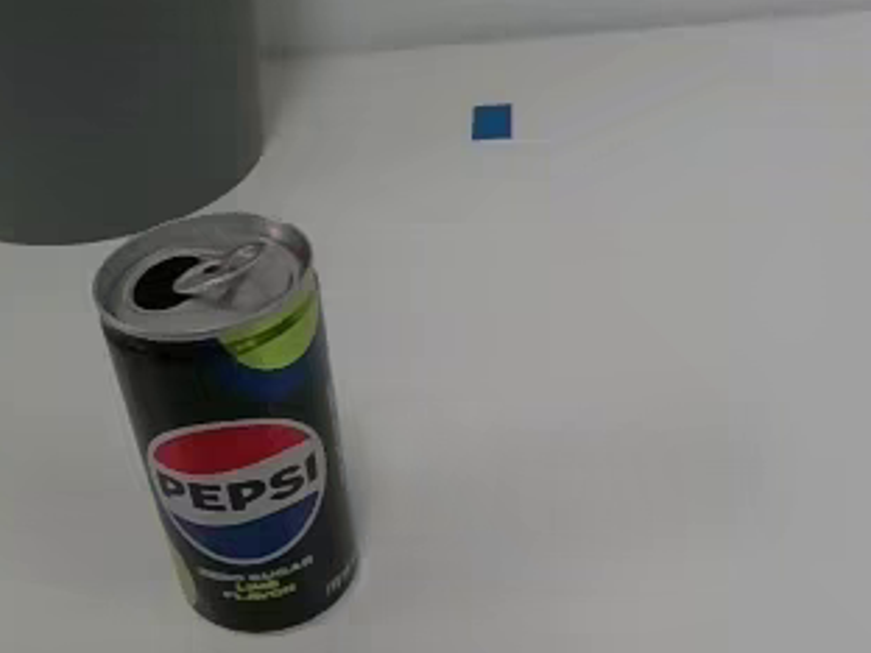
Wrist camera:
Q: Depth estimate for the black can, please. Measure in inches.
A: 9.9
Q: For the black can, is its width over 2.8 inches? Yes or no?
A: no
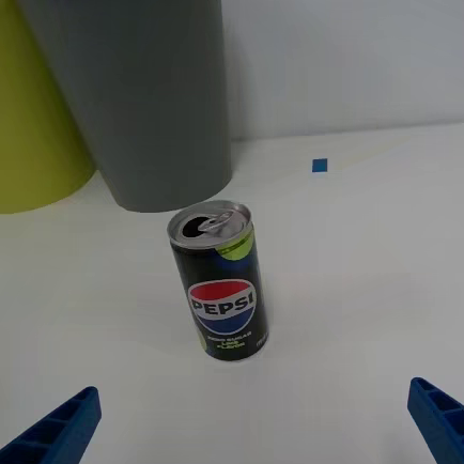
Q: Depth estimate for the can, please. Measure in inches.
A: 9.9
Q: For the can, is its width over 0.8 inches? Yes or no?
A: yes
